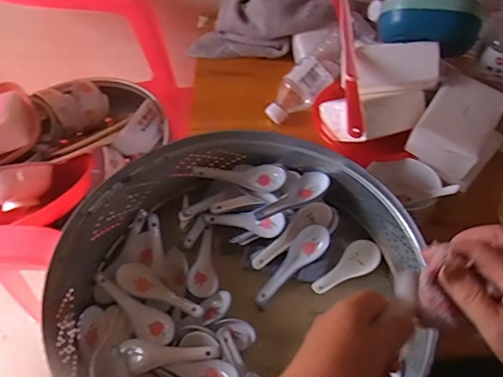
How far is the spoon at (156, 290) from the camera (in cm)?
56.2
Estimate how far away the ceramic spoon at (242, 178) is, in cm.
63.0
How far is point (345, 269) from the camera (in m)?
0.582
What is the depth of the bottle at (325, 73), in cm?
73.8
